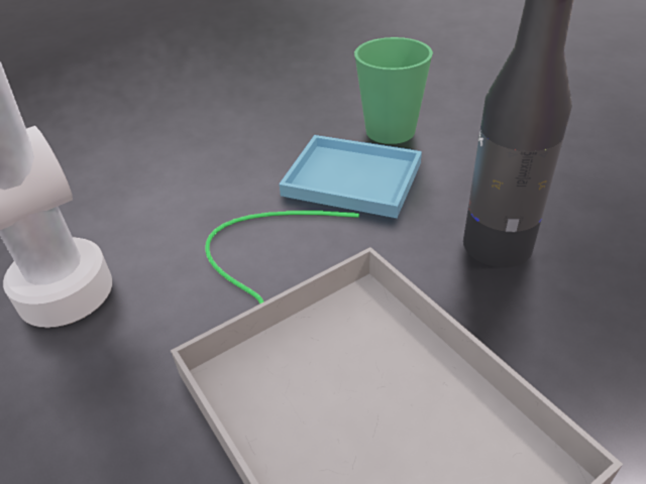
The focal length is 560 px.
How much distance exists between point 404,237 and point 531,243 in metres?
0.108

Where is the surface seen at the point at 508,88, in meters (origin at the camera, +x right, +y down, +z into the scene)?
(0.127, -0.105, 0.384)

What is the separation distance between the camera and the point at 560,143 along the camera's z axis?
15.96 inches

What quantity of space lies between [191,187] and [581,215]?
1.258 ft

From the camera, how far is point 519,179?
0.414 m

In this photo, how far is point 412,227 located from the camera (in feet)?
1.701

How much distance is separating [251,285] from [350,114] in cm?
30.0

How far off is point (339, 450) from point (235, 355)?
10.7 centimetres

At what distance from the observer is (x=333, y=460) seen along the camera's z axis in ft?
1.149

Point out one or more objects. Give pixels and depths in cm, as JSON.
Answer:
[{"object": "tray", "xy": [352, 175], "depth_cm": 58.0}, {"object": "cup", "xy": [392, 87], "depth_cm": 57.3}]

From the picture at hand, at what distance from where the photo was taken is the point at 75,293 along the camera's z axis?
17.06 inches

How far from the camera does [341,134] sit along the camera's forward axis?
648 millimetres

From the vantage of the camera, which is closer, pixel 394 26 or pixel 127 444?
pixel 127 444

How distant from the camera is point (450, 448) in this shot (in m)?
0.352

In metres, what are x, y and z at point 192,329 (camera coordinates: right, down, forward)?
(-0.102, 0.068, 0.440)

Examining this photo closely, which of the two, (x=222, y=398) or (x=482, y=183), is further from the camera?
(x=482, y=183)

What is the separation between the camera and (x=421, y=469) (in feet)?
1.126

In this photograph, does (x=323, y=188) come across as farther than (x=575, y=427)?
Yes
